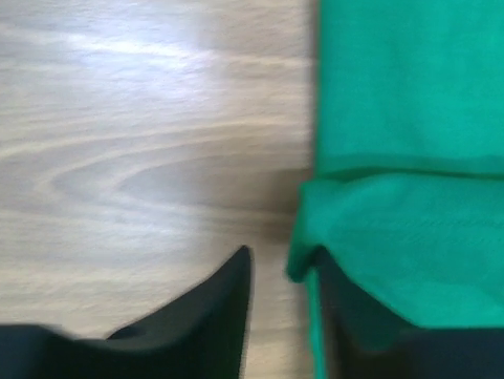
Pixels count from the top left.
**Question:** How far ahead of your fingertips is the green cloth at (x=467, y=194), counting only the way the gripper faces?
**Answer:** About 22 mm

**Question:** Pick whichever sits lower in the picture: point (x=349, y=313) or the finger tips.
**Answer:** Point (x=349, y=313)

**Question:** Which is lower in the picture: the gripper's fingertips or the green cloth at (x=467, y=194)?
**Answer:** The gripper's fingertips

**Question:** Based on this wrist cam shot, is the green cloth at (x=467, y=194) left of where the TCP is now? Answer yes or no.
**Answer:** No

